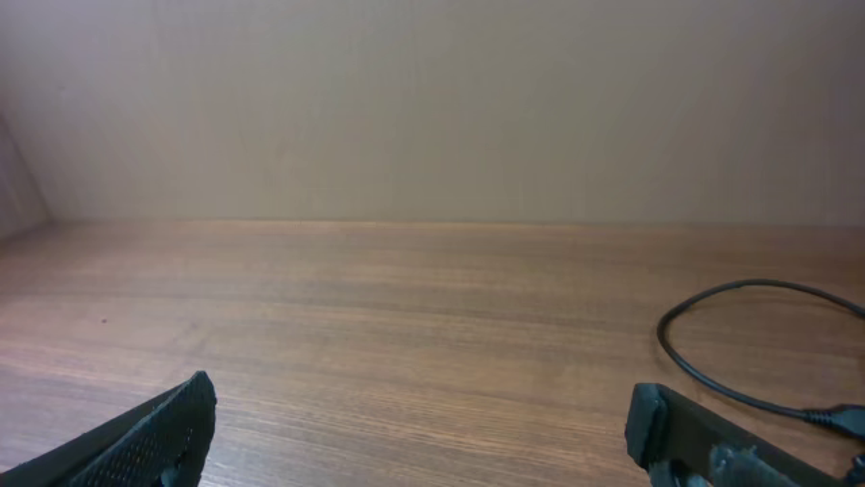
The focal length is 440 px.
the small plug at (842, 418) left/right of gripper: right
Wrist-cam up/down from the gripper axis toward the small plug at (842, 418): down
